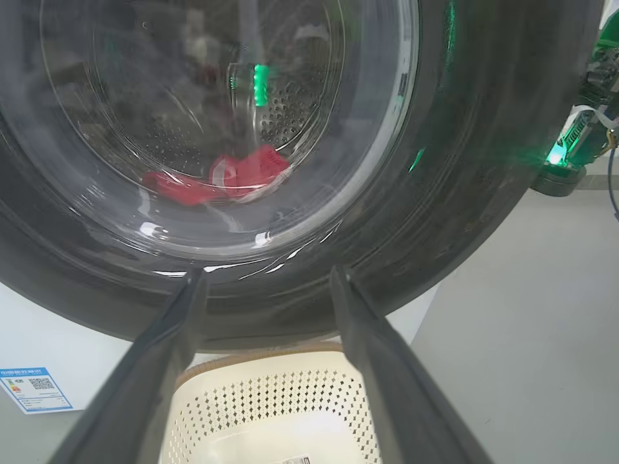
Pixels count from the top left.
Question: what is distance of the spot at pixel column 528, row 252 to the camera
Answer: About 102.6 centimeters.

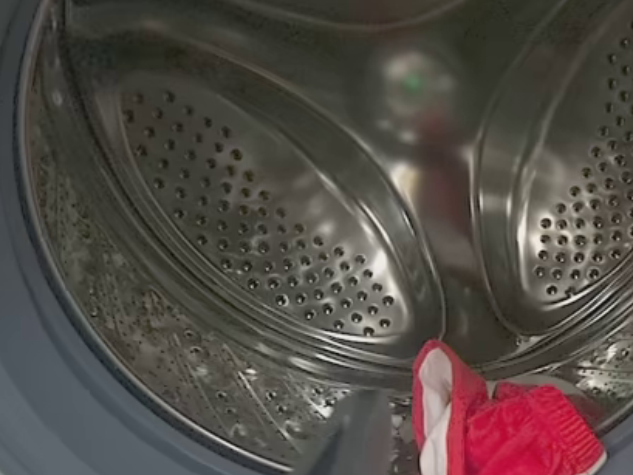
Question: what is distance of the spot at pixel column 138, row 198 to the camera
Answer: About 68.3 centimeters.

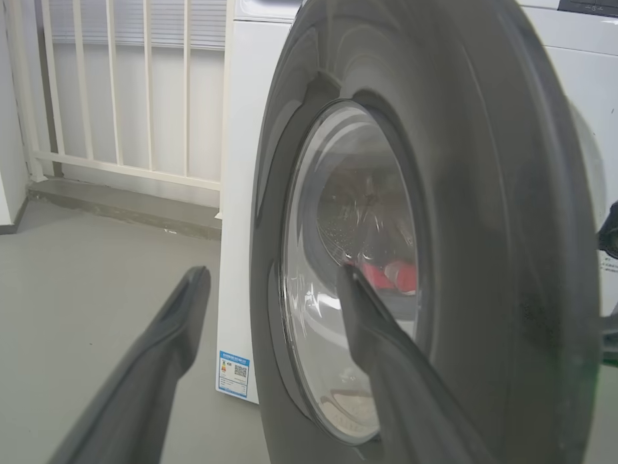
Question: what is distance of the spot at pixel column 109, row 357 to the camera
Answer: About 75.5 centimeters.

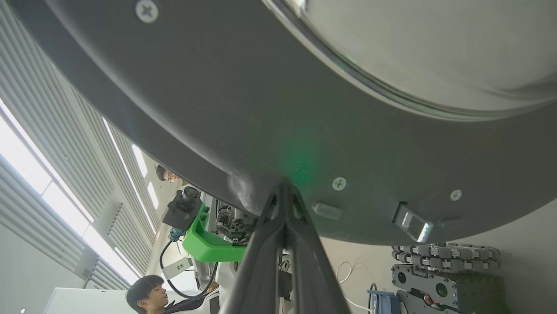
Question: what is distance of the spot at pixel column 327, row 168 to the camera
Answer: About 11.1 centimeters.

